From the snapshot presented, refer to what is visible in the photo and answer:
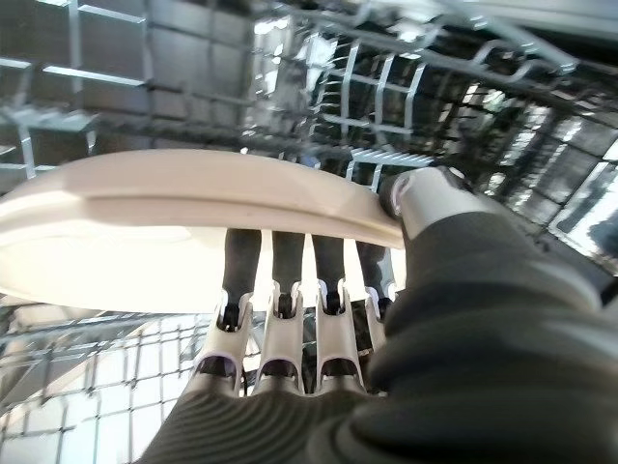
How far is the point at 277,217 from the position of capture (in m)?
0.099

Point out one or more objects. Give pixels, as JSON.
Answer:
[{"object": "cream plate", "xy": [184, 208]}, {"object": "wire dishwasher rack", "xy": [386, 87]}]
